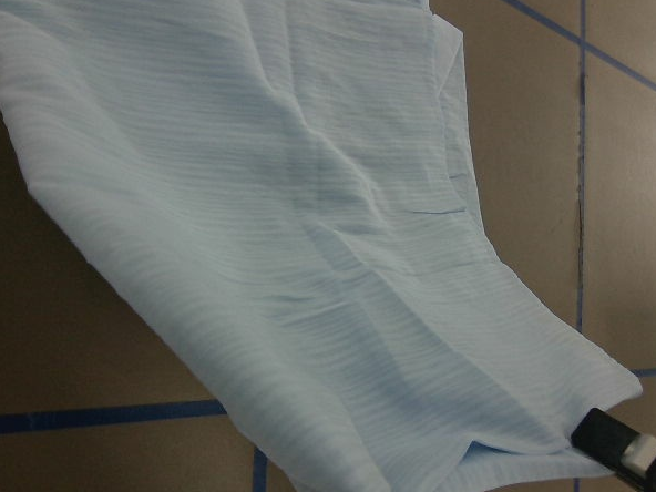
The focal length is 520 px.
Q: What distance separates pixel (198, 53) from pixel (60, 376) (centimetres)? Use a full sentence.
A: distance from pixel (198, 53) to pixel (60, 376) is roughly 21.0 centimetres
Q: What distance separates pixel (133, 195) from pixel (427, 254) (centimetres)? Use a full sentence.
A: distance from pixel (133, 195) to pixel (427, 254) is roughly 24.0 centimetres
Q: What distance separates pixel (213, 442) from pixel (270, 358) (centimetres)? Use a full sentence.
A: distance from pixel (213, 442) to pixel (270, 358) is roughly 14.9 centimetres
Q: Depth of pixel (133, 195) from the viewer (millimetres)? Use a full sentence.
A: Looking through the camera, pixel (133, 195) is about 260 millimetres away.
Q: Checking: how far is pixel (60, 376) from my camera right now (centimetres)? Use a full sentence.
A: The z-distance from the camera to pixel (60, 376) is 28.3 centimetres.
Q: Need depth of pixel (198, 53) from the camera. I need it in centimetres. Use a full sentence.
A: Measured from the camera, pixel (198, 53) is 33.1 centimetres away.
